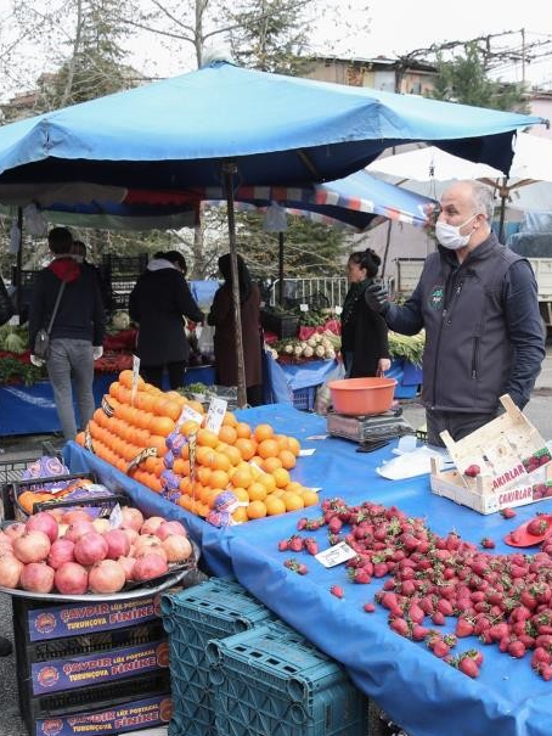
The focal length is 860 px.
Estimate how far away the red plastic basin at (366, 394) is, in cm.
470.7
